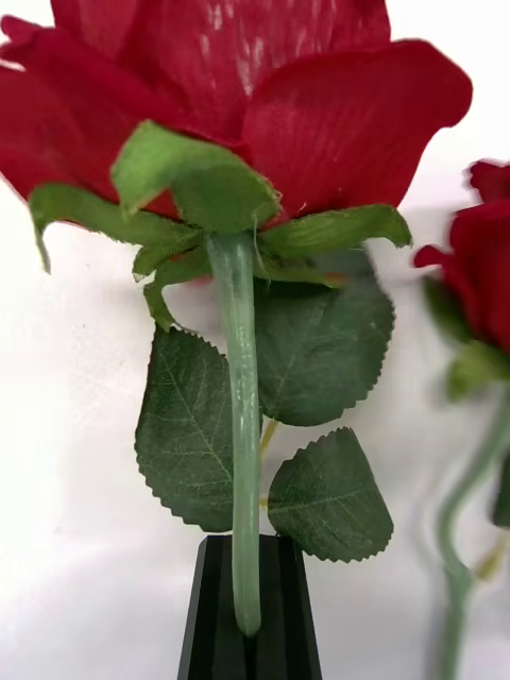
Depth estimate for pixel <19, 408>, please. I need it in centimetres.
=> 12.8
For this image, determine the depth of pixel <438, 206>. I need it in centimetres.
=> 14.9
pixel <81, 277> further from lens than pixel <471, 190>
Return a boolean.
=> false
